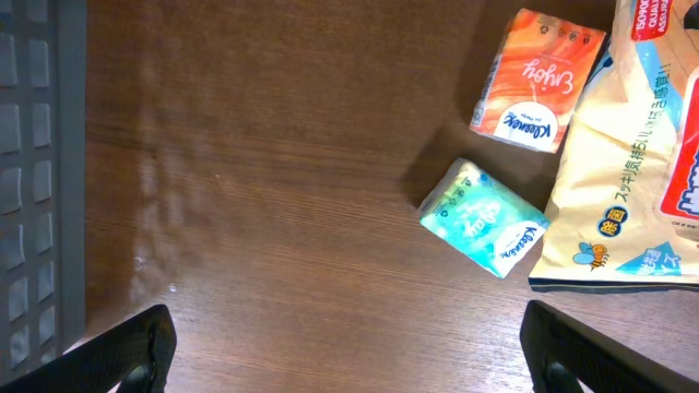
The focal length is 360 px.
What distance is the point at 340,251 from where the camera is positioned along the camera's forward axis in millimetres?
281

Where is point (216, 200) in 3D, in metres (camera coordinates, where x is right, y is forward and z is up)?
(-0.105, 0.278, -0.002)

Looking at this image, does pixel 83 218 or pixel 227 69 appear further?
pixel 83 218

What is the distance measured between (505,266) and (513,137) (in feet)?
0.29

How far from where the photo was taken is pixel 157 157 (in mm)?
272

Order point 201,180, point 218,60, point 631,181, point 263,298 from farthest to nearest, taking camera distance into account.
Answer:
point 263,298 → point 201,180 → point 218,60 → point 631,181

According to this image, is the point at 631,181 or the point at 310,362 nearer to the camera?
the point at 631,181

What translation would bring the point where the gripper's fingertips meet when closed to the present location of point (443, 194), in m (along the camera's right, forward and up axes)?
(0.063, 0.141, 0.036)

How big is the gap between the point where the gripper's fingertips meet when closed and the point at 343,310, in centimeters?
20.7

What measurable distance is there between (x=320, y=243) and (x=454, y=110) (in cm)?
14.1

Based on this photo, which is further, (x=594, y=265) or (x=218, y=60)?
(x=218, y=60)

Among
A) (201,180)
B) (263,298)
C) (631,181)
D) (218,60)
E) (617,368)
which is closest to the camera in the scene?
(617,368)

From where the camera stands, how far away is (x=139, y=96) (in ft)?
0.86

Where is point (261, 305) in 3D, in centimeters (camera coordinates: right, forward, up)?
(-7.5, 29.8, -9.0)

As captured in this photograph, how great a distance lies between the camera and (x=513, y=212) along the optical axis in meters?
0.23

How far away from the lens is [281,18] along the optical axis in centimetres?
24.2

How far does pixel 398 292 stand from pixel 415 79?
6.44 inches

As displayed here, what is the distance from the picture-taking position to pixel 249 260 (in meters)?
0.29

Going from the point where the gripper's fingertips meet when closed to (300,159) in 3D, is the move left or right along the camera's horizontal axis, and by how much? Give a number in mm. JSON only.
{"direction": "left", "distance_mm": 36}

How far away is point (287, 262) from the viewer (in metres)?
0.29

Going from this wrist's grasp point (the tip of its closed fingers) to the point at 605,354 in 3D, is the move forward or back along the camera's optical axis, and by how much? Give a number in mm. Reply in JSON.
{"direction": "back", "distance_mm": 27}

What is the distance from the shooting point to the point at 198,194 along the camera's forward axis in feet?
0.91

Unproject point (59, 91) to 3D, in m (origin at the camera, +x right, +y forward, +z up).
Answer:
(-0.192, 0.231, 0.070)

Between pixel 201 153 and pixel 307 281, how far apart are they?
0.13m

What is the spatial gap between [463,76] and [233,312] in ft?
0.85

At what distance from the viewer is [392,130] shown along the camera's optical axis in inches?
10.05

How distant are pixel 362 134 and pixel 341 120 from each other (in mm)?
18
